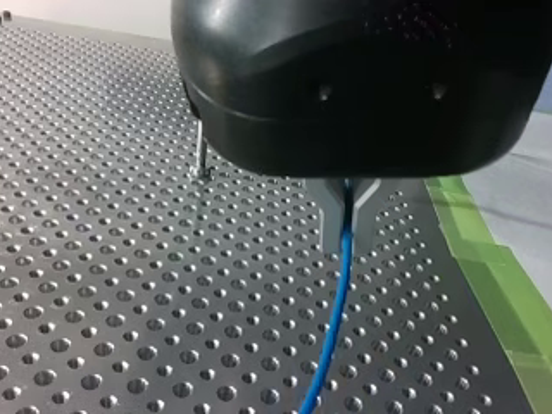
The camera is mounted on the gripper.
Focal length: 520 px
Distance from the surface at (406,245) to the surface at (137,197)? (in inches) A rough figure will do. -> 8
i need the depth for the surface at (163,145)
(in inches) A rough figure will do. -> 18
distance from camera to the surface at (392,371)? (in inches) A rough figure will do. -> 11
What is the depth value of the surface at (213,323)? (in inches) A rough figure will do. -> 11
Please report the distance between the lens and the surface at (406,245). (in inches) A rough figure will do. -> 15
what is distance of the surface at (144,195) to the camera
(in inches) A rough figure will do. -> 15
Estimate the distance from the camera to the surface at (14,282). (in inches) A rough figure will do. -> 11
